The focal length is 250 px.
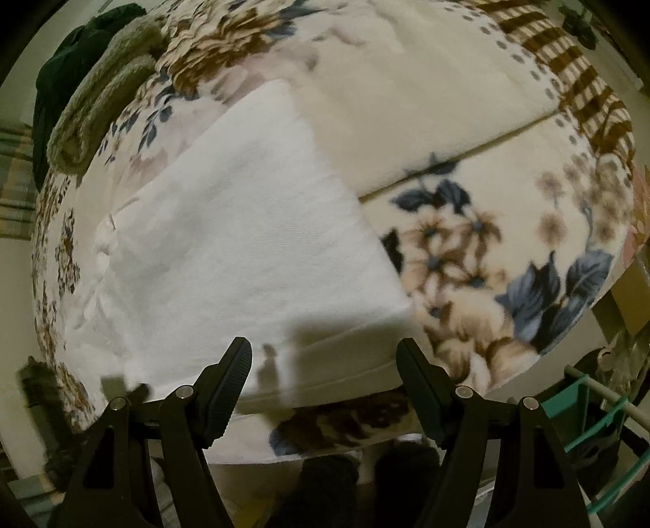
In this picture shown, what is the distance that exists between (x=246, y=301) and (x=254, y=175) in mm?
81

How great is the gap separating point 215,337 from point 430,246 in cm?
17.2

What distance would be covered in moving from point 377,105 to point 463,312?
165 millimetres

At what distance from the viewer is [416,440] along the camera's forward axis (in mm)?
489

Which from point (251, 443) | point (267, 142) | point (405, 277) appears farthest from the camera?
point (251, 443)

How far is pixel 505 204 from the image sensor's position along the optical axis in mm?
148

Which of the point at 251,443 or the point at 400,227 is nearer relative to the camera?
the point at 400,227

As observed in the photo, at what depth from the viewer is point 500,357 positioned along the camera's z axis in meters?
0.145

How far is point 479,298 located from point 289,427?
194 mm

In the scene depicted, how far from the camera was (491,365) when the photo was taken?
147 millimetres

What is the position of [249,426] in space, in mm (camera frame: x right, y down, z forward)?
(-75, 152, 212)

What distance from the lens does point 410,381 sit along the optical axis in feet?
0.299

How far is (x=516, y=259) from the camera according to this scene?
5.72 inches

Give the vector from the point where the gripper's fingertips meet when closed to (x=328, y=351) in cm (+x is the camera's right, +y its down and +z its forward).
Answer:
(0.2, 1.1, 2.1)

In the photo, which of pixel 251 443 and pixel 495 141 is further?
pixel 251 443

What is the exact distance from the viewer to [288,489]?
60.4 cm

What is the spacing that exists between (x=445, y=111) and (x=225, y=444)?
0.391 m

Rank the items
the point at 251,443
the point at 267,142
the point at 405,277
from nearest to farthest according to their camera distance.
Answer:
1. the point at 267,142
2. the point at 405,277
3. the point at 251,443

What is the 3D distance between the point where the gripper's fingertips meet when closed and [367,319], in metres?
0.030

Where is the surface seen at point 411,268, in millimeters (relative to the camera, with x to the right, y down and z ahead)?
(63, -5, 171)

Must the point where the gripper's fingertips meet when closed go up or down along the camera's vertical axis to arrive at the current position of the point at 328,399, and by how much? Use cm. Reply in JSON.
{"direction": "down", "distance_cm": 4.7}

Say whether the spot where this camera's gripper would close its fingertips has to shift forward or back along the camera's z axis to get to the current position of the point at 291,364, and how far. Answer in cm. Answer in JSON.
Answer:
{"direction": "forward", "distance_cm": 3.0}

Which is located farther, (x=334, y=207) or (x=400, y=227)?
(x=400, y=227)

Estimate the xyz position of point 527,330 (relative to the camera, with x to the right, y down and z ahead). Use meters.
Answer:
(0.153, 0.041, 0.138)

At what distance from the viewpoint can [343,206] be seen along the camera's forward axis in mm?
137

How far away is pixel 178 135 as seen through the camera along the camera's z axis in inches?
7.52

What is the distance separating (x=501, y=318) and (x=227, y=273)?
0.198 metres
